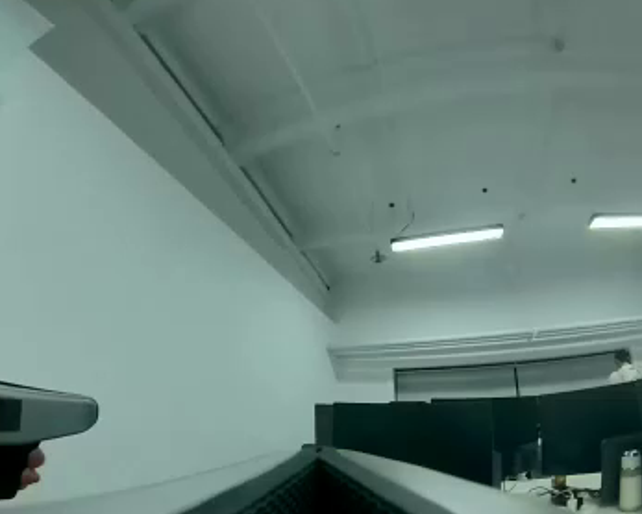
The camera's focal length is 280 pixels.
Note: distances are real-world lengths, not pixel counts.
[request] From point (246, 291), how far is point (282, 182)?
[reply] ~1.50 m
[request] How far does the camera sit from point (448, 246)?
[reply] ~3.76 m
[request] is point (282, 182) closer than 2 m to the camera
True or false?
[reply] false
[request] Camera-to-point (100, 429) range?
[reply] ~0.90 m
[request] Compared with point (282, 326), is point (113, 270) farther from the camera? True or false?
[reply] false
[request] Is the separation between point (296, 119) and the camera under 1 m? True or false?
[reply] false
